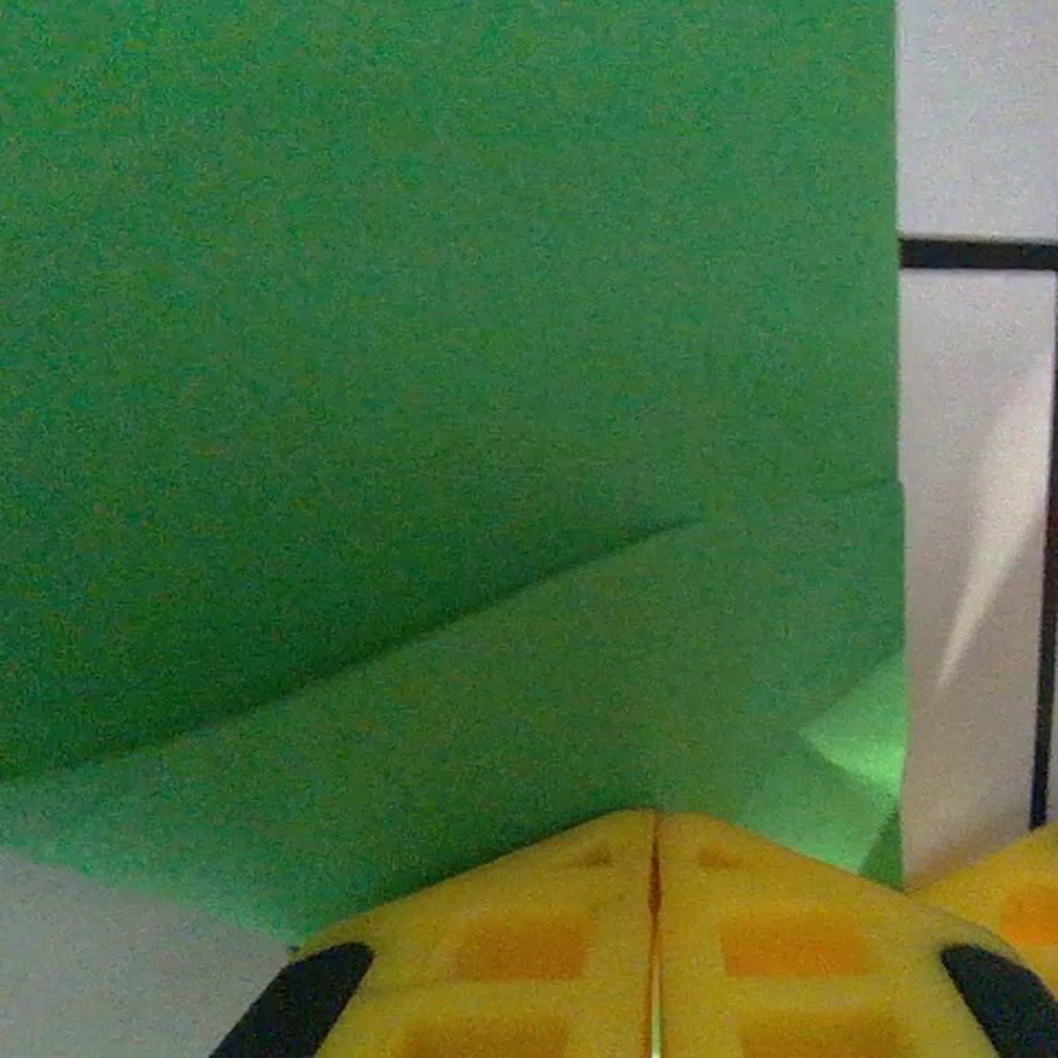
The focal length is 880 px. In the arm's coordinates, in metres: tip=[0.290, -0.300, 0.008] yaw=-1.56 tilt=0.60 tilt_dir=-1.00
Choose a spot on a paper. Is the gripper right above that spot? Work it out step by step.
Paper: at (378, 331)
Going straight down, the gripper lands at: (647, 850)
Offset right in the image: about -0.026 m
Offset up in the image: about 0.053 m
Image right, in the arm's axes = (cos(yaw), sin(yaw)) = (cos(-1.56), sin(-1.56)) = (0.011, -1.000)
Image up, in the arm's axes = (-sin(yaw), cos(yaw)) = (1.000, 0.011)
Move = offset right * image right + offset up * image up = -0.026 * (0.011, -1.000) + 0.053 * (1.000, 0.011) = (0.053, 0.027) m
Target = tip + move = (0.290, -0.300) + (0.053, 0.027) = (0.343, -0.273) m
Distance to move = sqrt(0.053^2 + 0.027^2) = 0.059 m
Lined up (within 0.02 m)? 0.059 >= 0.02, so no
